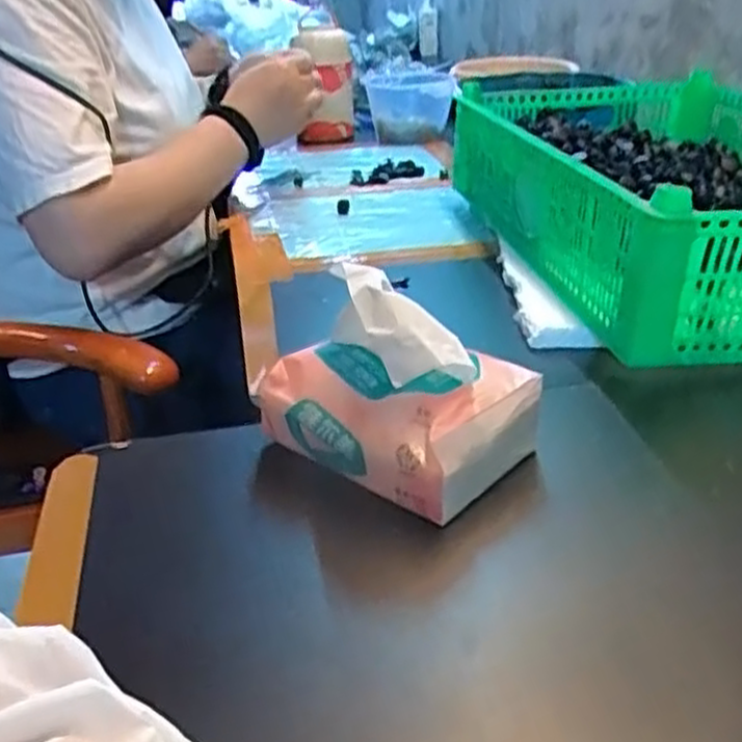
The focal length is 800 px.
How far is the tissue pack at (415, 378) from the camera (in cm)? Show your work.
Opposite edges: (282, 356), (487, 491)
Real span ≈ 13.8 cm
Apparent span = √((487 − 282)² + (491 − 356)²) = 245 px
Distance from the camera = focal length × real span / apparent span = 800 × 13.8 / 245 = 45.1 cm
